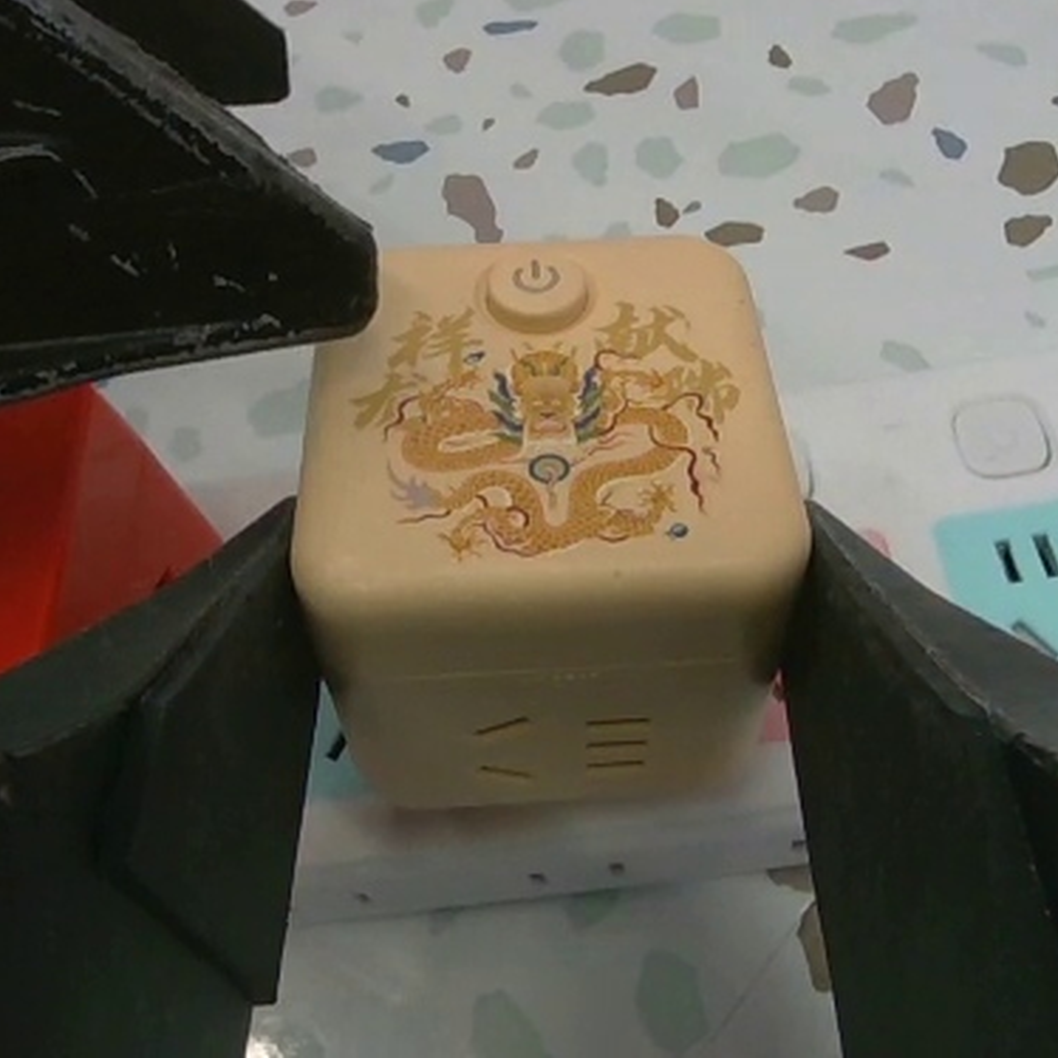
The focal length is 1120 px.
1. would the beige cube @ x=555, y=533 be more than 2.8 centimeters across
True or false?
True
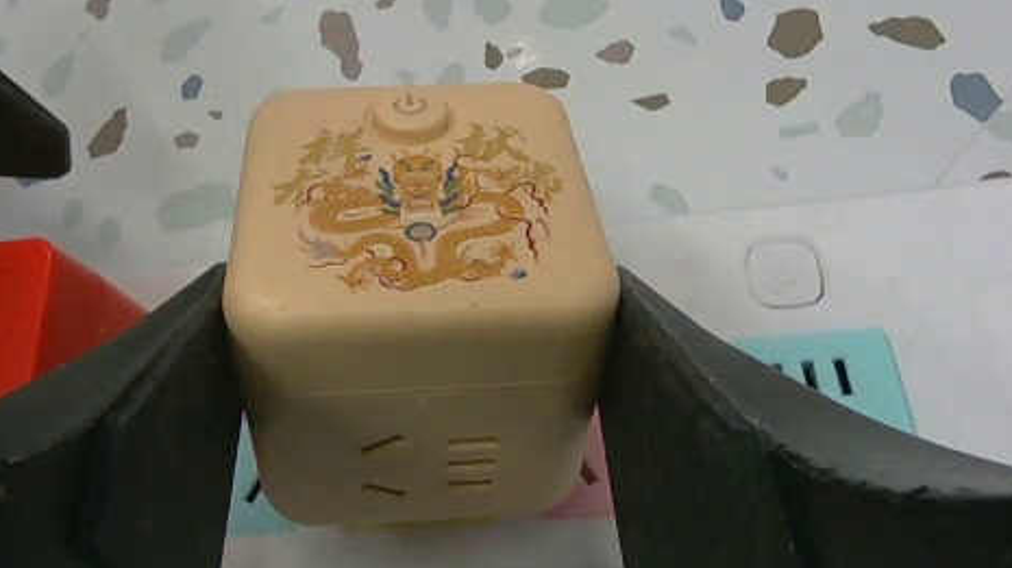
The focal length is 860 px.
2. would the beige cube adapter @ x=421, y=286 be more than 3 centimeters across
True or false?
True
